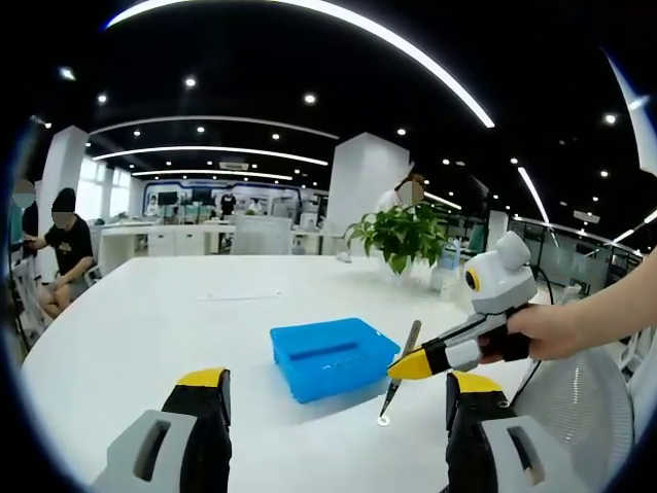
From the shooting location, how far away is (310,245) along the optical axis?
12.535 feet

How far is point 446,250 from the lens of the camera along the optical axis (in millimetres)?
782

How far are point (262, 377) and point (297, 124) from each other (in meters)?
3.91

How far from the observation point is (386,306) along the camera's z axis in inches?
23.46

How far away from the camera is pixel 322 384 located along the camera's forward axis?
0.23 meters

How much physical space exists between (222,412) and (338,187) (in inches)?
153.11

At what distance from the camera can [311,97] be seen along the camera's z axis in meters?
2.53

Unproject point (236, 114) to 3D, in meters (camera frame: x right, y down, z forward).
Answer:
(-1.548, -2.232, 2.915)

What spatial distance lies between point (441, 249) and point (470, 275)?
0.63 meters

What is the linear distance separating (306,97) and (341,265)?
2673 mm

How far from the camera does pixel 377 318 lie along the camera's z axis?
507 millimetres

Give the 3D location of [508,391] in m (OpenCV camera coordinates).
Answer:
(0.301, 0.235, 0.206)

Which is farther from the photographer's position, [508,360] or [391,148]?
[391,148]

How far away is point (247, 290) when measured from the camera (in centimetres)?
60.2

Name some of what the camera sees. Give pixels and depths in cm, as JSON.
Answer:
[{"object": "tweezers", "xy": [406, 351], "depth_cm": 20.3}, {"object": "container", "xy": [329, 355], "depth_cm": 33.1}]

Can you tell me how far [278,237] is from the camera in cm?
167.9

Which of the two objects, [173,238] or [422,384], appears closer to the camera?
[422,384]

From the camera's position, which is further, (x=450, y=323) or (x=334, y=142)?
(x=334, y=142)
